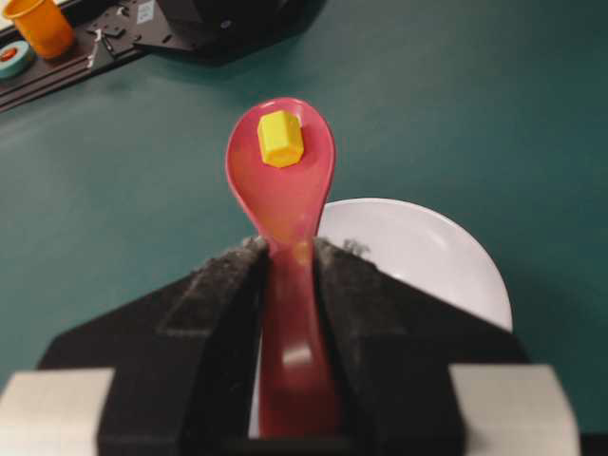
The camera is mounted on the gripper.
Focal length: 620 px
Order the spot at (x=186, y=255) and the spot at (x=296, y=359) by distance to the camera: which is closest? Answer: spot at (x=296, y=359)
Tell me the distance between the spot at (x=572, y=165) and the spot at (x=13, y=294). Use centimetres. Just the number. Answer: 40.4
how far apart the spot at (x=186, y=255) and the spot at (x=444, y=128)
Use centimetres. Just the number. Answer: 20.5
